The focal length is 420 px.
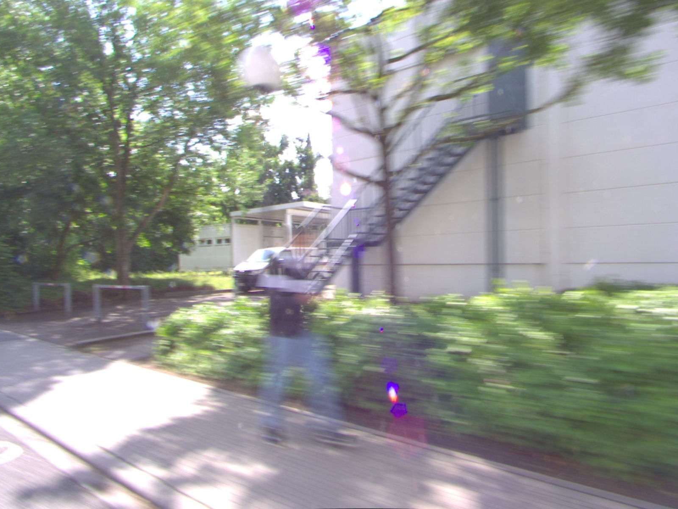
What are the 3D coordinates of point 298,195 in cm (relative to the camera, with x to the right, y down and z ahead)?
(-534, -751, 5587)

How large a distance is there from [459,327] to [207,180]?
15.8 metres

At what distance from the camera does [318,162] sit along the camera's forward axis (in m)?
6.57

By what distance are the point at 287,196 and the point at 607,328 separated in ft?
172

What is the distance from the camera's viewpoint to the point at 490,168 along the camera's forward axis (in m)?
9.14

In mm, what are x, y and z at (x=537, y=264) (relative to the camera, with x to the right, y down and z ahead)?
(4526, 208, 9222)

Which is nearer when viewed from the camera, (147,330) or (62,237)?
(147,330)

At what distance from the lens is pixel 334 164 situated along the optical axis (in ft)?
22.3

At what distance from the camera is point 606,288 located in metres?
7.19

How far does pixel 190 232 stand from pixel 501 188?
1401cm

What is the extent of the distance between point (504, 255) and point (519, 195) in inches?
54.4

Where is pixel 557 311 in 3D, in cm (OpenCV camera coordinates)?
(250, 62, 459)

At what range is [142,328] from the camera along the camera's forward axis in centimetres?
922

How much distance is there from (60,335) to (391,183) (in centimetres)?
732

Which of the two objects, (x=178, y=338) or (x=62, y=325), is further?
(x=62, y=325)

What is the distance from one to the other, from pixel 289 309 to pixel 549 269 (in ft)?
25.7

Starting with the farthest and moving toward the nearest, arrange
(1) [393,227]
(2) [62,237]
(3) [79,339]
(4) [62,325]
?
(2) [62,237] > (4) [62,325] > (3) [79,339] > (1) [393,227]

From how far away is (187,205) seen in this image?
18295 millimetres

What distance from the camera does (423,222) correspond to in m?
11.0

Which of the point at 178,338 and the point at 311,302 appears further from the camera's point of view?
the point at 178,338

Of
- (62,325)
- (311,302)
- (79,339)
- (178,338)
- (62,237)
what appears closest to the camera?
(311,302)

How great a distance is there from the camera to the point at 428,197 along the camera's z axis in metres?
10.9

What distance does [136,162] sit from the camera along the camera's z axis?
51.6 feet
